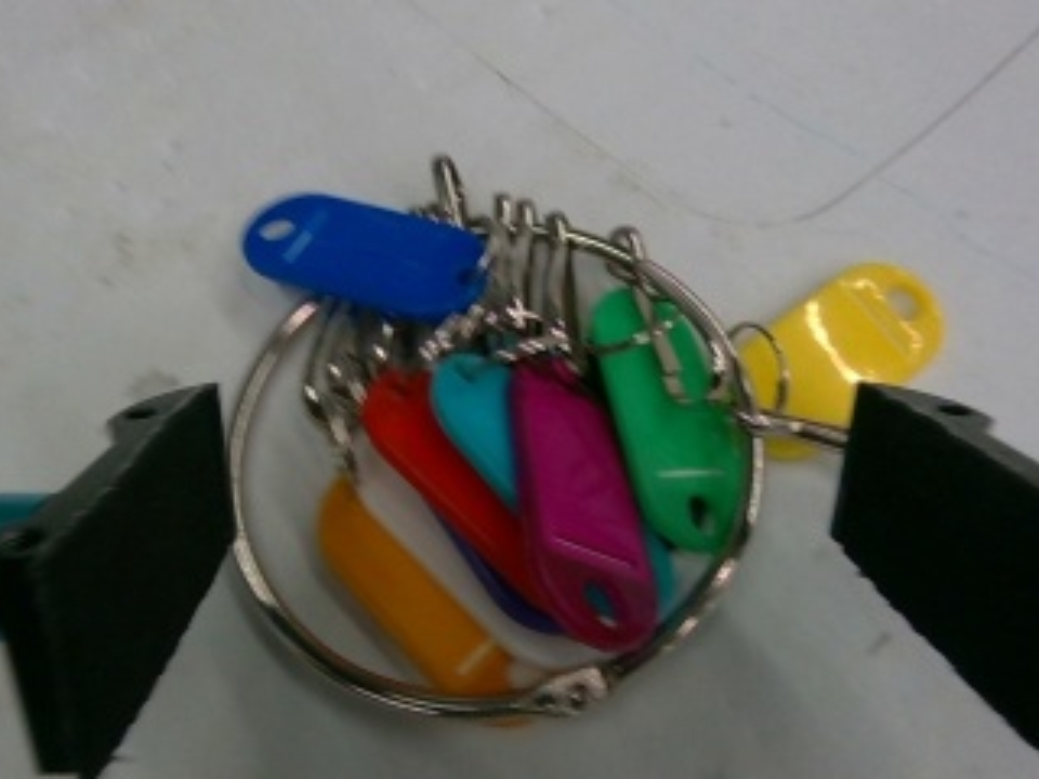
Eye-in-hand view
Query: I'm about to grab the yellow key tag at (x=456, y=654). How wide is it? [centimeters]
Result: About 1.0cm
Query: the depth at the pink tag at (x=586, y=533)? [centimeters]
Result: About 9.3cm
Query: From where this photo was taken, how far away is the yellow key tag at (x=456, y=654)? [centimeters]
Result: About 10.2cm
